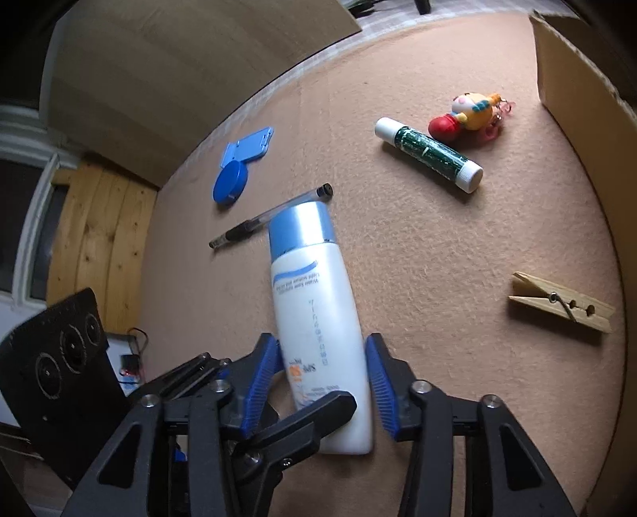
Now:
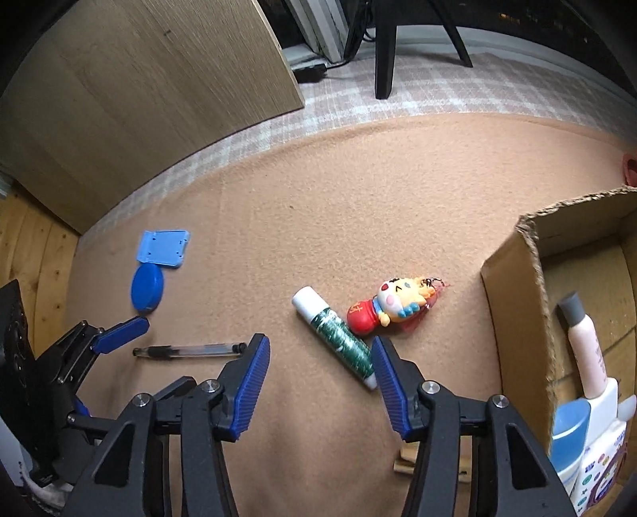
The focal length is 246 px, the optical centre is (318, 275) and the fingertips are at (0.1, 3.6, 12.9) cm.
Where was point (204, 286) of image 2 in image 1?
[288, 159]
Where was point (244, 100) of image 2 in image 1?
[308, 31]
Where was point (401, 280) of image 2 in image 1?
[470, 93]
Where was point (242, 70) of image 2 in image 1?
[301, 8]
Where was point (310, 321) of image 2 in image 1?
[393, 139]
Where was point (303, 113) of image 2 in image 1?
[363, 34]
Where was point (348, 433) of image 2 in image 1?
[448, 259]
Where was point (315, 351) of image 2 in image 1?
[403, 174]
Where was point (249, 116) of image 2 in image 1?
[315, 43]
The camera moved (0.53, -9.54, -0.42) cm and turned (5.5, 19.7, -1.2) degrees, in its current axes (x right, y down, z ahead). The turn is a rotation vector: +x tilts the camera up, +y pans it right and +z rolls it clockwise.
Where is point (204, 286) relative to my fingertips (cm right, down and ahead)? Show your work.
Same point in image 1: (288, 159)
Lens distortion: too large to triangulate
Depth ≈ 19.2 cm
Right of the camera ≈ -9.7 cm
Down from the camera ≈ 1.0 cm
Offset = (right, down, depth) - fingertips = (-9.7, 1.0, 19.2) - (0.1, 3.6, 12.9) = (-9.8, -2.6, 6.3) cm
If I closed now, would that point be between the fingertips? no
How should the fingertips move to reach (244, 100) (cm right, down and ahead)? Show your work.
Same point in image 1: (308, 31)
Lens distortion: too large to triangulate
Depth ≈ 20.3 cm
Right of the camera ≈ -7.9 cm
Down from the camera ≈ -18.4 cm
Offset = (right, down, depth) - fingertips = (-7.9, -18.4, 20.3) - (0.1, 3.6, 12.9) = (-8.0, -22.0, 7.4) cm
If I closed now, would that point be between the fingertips? no
